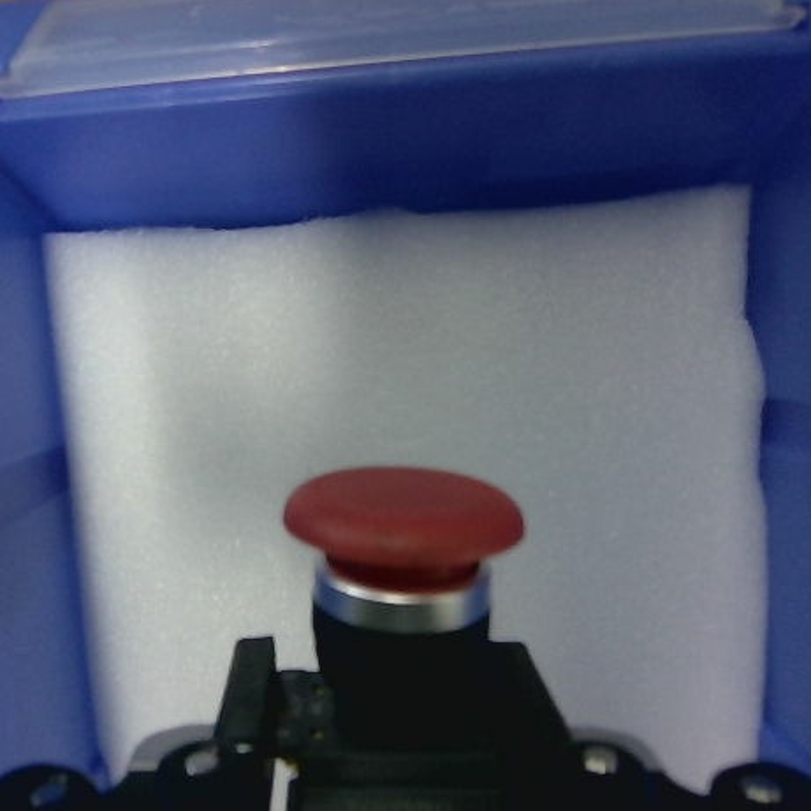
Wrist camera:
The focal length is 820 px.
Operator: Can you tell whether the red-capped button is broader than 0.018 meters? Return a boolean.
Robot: True
